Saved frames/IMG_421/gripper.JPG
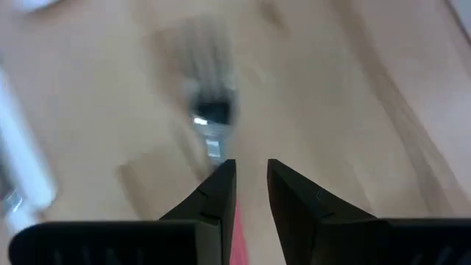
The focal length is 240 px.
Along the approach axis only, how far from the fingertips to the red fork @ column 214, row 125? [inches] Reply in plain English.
The approach-axis offset between the TCP and the red fork @ column 214, row 125 is 1.6 inches.
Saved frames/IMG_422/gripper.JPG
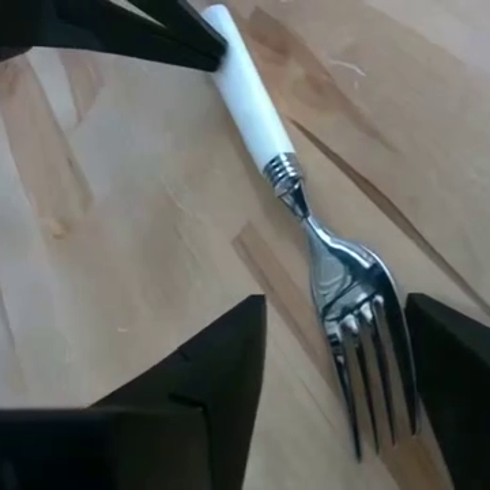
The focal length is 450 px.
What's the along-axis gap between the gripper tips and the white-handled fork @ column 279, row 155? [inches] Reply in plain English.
Along where the gripper points, the separation between its tips and the white-handled fork @ column 279, row 155 is 1.7 inches.
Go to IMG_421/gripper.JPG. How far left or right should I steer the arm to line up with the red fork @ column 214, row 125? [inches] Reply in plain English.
The side-to-side move that centers the gripper on the red fork @ column 214, row 125 is 0.9 inches to the left.
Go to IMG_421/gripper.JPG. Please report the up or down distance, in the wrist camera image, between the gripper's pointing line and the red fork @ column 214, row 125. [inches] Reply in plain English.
The TCP, moving up or down in the tool frame to center on the red fork @ column 214, row 125, needs to go 0.3 inches up.
